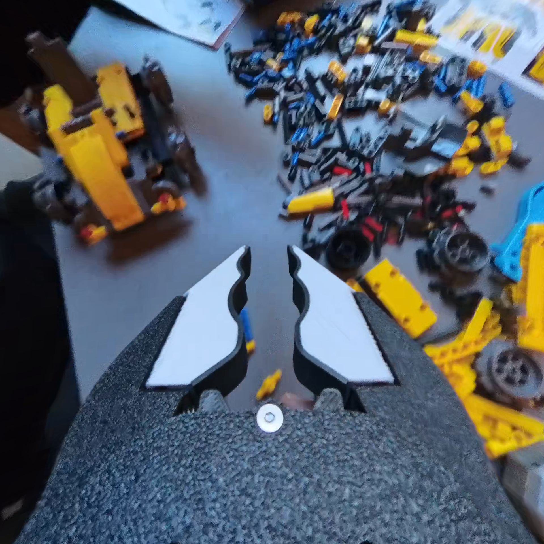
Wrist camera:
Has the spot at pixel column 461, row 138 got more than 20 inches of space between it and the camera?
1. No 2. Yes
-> 1. No
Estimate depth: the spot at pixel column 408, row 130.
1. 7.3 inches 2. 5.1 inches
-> 1. 7.3 inches
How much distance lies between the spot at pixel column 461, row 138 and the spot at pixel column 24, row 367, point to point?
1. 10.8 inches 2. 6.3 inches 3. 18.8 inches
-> 3. 18.8 inches
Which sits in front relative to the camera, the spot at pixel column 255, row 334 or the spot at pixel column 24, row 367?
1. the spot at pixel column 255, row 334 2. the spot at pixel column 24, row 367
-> 1. the spot at pixel column 255, row 334
